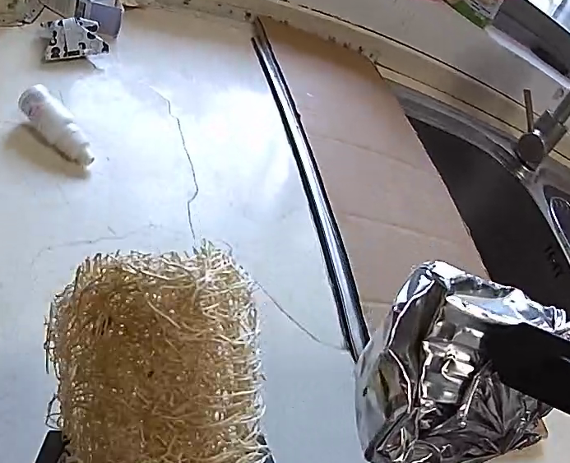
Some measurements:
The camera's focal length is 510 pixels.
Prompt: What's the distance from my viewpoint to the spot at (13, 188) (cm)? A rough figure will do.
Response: It's about 28 cm away.

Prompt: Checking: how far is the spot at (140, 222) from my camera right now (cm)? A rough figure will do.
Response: Roughly 31 cm from the viewpoint.

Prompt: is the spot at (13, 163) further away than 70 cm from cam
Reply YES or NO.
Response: NO

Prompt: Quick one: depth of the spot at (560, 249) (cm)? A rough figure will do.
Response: That's 63 cm.

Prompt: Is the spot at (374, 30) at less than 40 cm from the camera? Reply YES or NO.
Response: NO

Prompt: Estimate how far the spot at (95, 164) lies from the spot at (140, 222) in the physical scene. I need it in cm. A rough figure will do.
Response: roughly 6 cm

